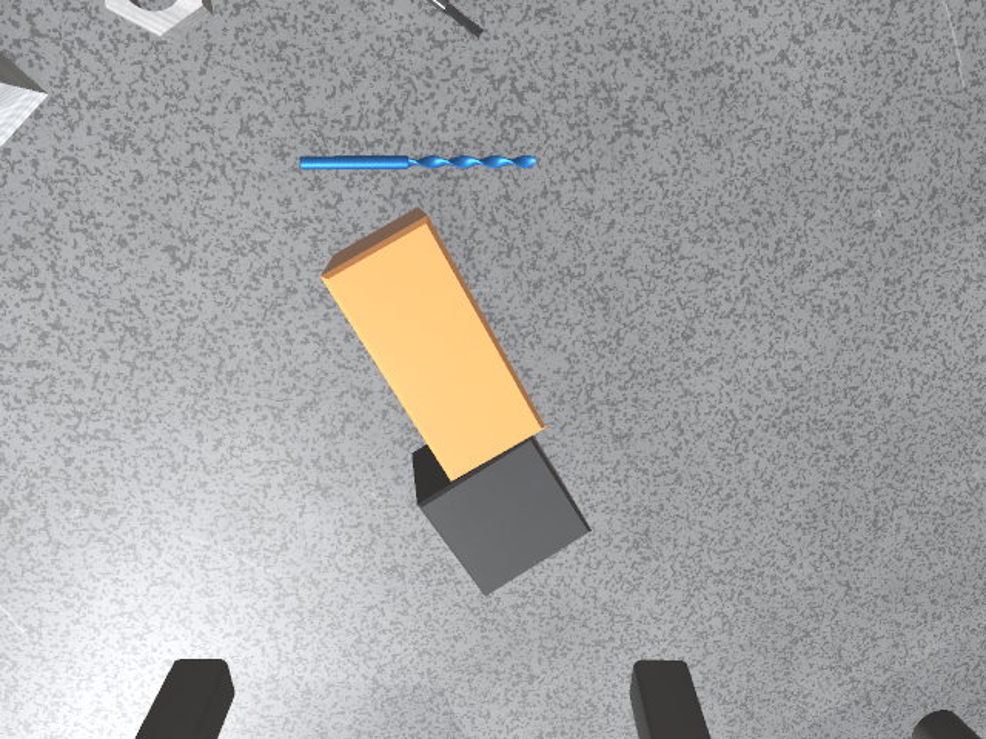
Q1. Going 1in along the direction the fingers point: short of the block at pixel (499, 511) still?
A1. Yes.

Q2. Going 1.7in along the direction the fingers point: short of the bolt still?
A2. Yes.

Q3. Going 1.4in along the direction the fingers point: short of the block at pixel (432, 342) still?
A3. Yes.

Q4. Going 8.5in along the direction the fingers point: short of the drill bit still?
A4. No.

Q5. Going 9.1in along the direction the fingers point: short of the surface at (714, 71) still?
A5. No.

